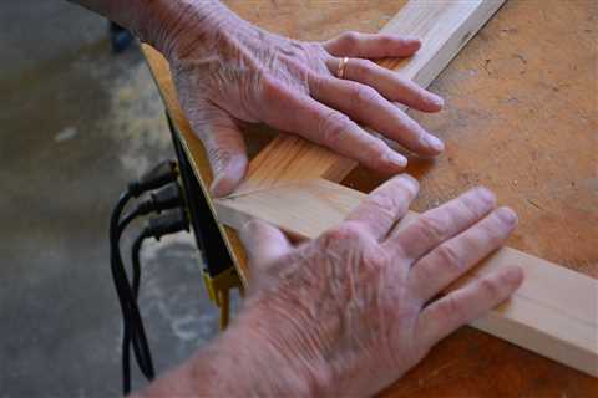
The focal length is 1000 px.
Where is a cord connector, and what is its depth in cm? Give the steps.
Position in the image: (155, 178)
Edge pixels: (130, 192), (176, 166)
Size in the image = sqrt((176 - 130)^2 + (192 - 166)^2) = 53 px
Physical size: about 5.0 cm
Depth = focal length * physical size / size in the image = 1000 * 5.0 / 53 = 94.3 cm
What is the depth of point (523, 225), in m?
0.71
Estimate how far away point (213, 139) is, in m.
0.74
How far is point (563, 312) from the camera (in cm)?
64.5
